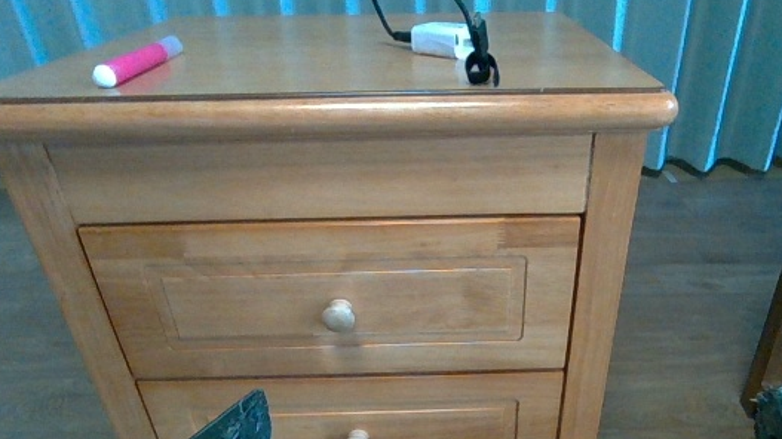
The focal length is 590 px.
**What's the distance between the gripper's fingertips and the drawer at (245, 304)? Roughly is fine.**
40 centimeters

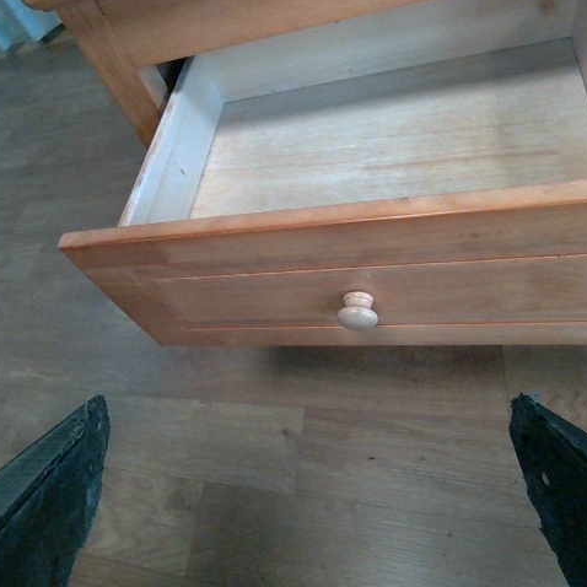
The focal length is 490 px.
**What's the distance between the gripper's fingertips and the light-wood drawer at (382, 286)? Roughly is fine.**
21 centimeters

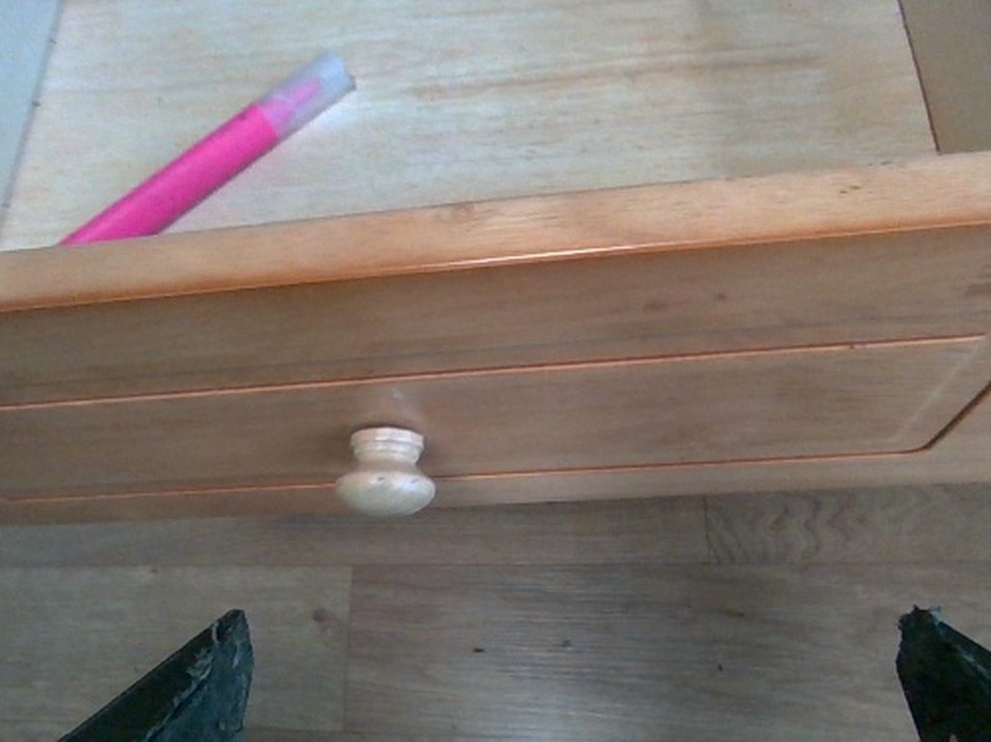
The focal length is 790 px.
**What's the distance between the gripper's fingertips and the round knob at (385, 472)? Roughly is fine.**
10 centimeters

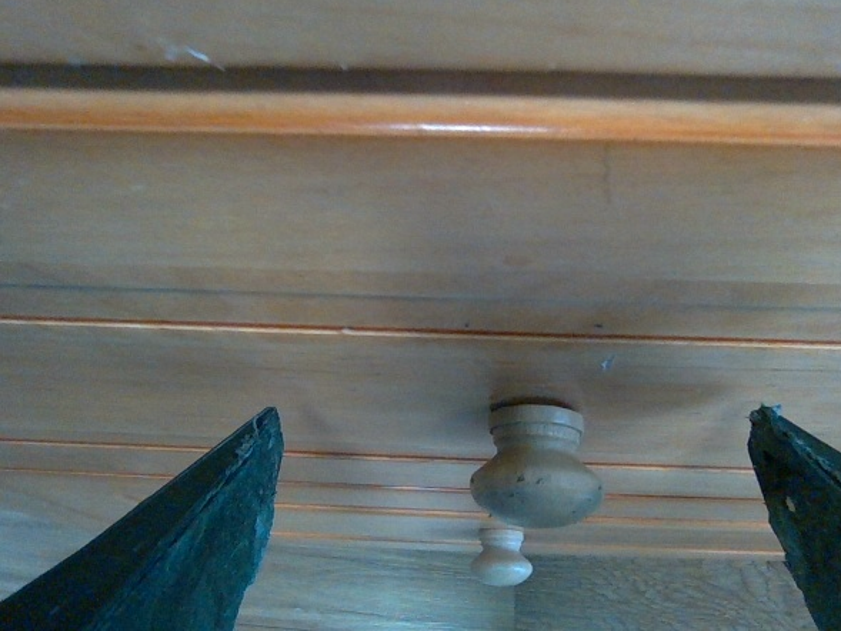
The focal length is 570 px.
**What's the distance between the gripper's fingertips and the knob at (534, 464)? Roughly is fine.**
1 centimeter

